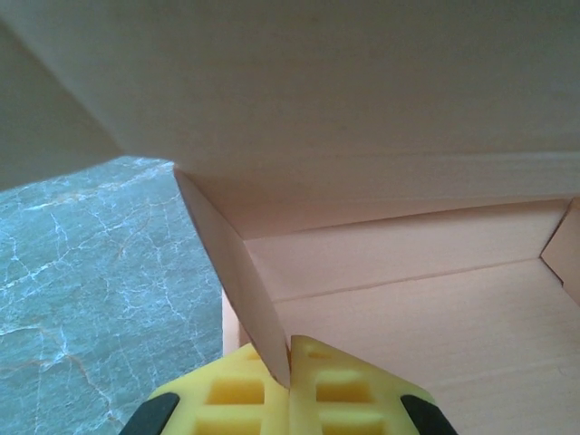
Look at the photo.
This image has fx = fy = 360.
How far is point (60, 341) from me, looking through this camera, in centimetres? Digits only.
15.6
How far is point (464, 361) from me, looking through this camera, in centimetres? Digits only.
14.7
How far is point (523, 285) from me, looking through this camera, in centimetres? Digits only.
16.0
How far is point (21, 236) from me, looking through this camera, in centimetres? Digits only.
19.7
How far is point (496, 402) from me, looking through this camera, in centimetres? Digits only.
13.6
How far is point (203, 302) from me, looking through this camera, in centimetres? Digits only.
16.6
